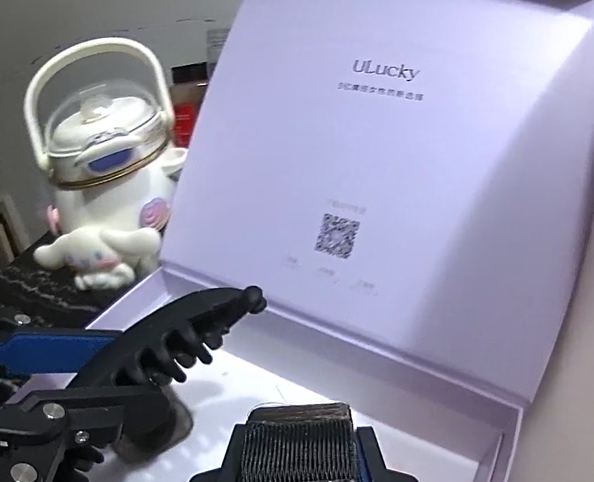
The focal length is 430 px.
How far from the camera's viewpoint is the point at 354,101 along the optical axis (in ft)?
0.684

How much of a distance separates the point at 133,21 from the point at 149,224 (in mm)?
376

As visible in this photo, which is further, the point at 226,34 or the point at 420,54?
the point at 226,34

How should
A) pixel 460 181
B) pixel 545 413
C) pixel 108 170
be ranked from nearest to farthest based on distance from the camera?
pixel 545 413 < pixel 460 181 < pixel 108 170

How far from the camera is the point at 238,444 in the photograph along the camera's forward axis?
0.099 meters

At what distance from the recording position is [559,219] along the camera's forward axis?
6.26 inches

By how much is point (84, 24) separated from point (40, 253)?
42.4cm

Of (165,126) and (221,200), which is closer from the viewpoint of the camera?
(221,200)

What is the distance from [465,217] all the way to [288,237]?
0.088m

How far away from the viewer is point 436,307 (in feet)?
0.593

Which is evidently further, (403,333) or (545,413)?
(403,333)

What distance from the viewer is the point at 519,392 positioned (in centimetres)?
16.0

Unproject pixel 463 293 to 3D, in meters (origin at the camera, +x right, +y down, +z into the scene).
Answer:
(0.073, 0.021, 0.176)

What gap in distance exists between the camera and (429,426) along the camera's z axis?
0.644 feet

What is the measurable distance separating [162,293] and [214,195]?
0.073 metres

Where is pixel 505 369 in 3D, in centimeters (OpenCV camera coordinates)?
(9.2, 5.3, 16.4)

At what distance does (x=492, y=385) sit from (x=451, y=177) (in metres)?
0.095

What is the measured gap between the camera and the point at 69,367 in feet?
0.479

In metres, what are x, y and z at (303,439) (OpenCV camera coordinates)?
(0.002, 0.047, 0.093)

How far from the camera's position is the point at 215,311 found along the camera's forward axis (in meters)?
0.156

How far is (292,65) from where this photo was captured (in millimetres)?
228

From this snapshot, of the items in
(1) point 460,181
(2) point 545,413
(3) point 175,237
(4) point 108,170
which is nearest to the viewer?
(2) point 545,413

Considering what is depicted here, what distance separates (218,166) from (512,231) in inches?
6.33
